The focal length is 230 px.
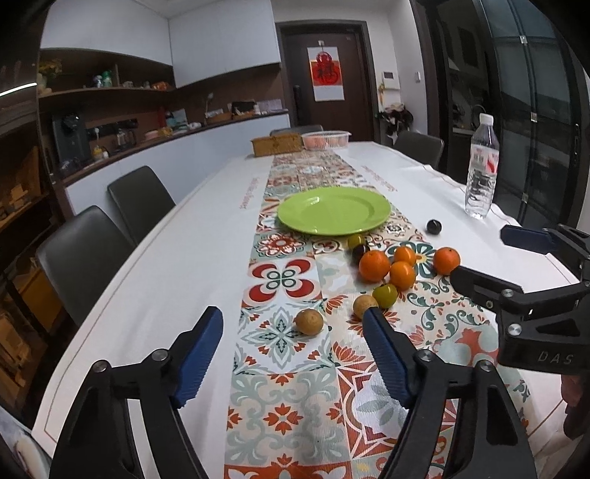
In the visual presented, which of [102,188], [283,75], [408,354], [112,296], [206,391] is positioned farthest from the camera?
[283,75]

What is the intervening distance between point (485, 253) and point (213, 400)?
42.5 centimetres

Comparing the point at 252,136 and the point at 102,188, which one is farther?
the point at 252,136

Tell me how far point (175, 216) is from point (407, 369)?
2.133 ft

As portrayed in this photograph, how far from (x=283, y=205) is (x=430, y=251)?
0.965 ft

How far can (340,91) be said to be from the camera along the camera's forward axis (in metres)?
2.13

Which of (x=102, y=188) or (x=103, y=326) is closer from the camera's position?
(x=103, y=326)

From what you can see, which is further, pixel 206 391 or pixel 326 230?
pixel 326 230

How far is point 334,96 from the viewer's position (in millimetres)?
2164

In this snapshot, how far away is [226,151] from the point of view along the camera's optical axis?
6.558 ft

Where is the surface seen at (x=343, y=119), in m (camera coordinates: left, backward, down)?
(-0.544, -2.296, -1.361)

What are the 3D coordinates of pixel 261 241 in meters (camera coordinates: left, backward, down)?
(0.058, -0.395, 0.003)

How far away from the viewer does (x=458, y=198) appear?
1.543 ft

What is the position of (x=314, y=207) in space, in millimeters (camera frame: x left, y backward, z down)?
(-41, -472, -66)

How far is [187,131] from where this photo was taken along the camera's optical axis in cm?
183.6

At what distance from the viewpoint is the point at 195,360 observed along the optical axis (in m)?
0.08

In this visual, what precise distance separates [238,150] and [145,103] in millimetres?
1097

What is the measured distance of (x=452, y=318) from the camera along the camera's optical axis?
203 millimetres

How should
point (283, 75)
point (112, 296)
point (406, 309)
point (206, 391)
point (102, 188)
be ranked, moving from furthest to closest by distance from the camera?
point (283, 75)
point (102, 188)
point (112, 296)
point (406, 309)
point (206, 391)

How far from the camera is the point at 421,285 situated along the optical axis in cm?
25.4

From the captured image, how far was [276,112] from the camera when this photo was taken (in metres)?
1.90

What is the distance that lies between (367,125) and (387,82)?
0.60m

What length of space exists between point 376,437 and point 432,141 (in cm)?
93.5
